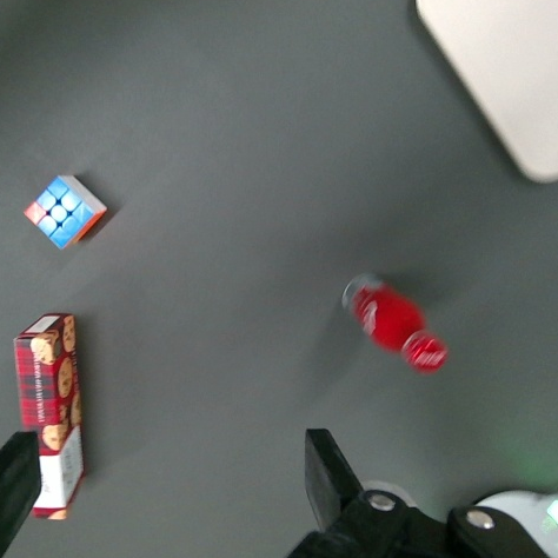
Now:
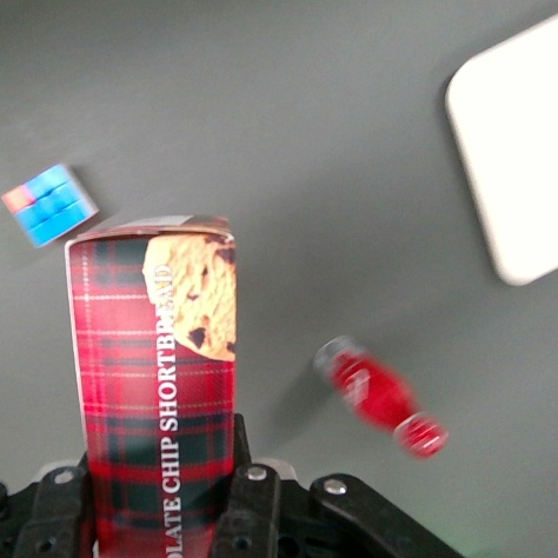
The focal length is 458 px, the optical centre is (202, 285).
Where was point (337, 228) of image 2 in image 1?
[332, 170]
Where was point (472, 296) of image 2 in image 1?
[500, 205]
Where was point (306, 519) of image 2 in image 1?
on the gripper
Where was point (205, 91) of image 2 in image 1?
[173, 76]
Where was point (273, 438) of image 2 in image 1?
[317, 382]
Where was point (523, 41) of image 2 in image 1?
out of view
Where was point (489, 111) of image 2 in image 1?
[471, 5]
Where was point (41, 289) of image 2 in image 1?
[79, 284]
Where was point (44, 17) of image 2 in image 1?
[24, 55]
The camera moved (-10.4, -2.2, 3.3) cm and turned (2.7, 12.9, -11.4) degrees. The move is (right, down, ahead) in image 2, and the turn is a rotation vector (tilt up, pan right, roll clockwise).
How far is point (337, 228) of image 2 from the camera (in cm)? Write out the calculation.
In image 1: (332, 170)
Lens distortion: small
Corrected for the turn = (332, 170) rotated by (-2.7, -12.9, 11.4) degrees = (242, 213)
Parallax in x = 242 - 337 = -95 px
Pixels from centre = 242 - 202 = 40 px
Depth = (focal length × move right - pixels from centre × move ahead) / parallax = (458 × (-10.4) - 40 × 3.3) / (-95) = (-4763.2 - 132) / (-95) = -4895.2 / (-95) = 51.5 cm
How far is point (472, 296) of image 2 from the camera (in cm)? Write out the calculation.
In image 1: (500, 205)
Lens distortion: small
Corrected for the turn = (500, 205) rotated by (-2.7, -12.9, 11.4) degrees = (376, 279)
Parallax in x = 376 - 472 = -96 px
Pixels from centre = 376 - 202 = 174 px
Depth = (focal length × move right - pixels from centre × move ahead) / parallax = (458 × (-10.4) - 174 × 3.3) / (-96) = (-4763.2 - 574.2) / (-96) = -5337.4 / (-96) = 55.6 cm
